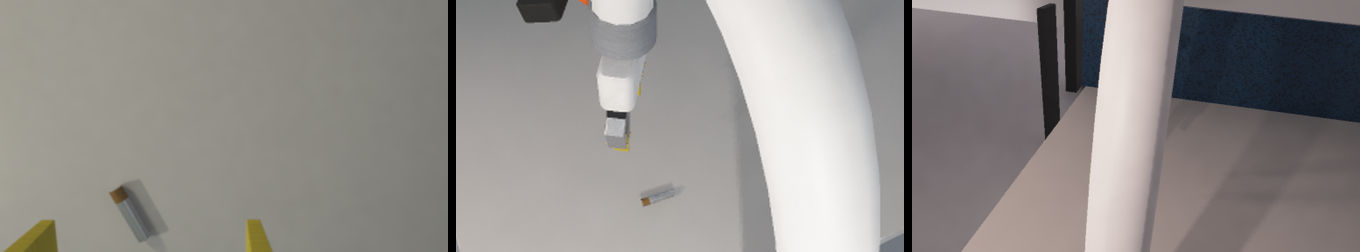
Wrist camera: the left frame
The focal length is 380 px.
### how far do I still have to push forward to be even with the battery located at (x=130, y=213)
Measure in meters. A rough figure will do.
0.11

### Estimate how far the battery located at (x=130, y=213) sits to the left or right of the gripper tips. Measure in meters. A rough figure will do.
0.04 left

